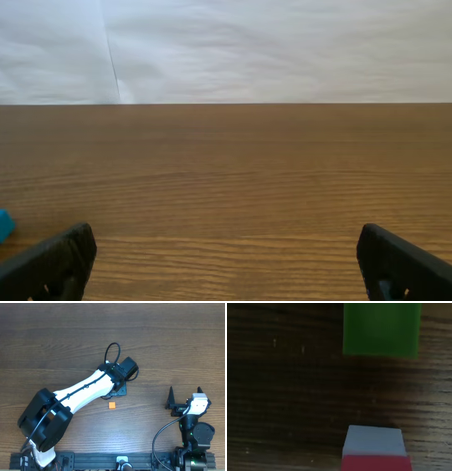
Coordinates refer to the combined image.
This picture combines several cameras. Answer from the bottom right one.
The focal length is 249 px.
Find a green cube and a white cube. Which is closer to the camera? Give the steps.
Green cube: at (383, 315), depth ≈ 8.1 cm
White cube: at (374, 440), depth ≈ 10.7 cm
Compare the depths: 8.1 < 10.7
Closer: green cube
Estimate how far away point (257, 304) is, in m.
0.107
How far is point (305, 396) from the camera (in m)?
0.118
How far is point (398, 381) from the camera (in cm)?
11.6
